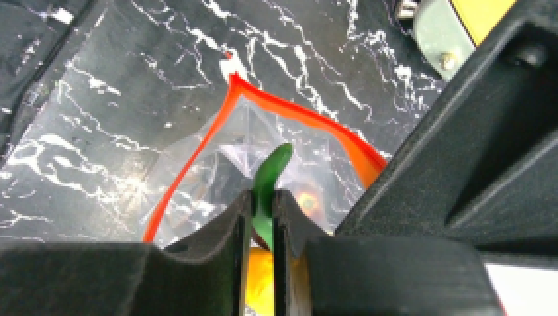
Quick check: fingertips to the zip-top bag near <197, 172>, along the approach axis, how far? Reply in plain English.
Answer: 115 millimeters ahead.
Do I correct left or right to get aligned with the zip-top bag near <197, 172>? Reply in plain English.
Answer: Looks like left.
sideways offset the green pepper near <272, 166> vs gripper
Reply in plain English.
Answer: Just about 5 millimeters right.
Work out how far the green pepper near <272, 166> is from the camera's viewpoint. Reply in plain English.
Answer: It's about 137 millimeters away.
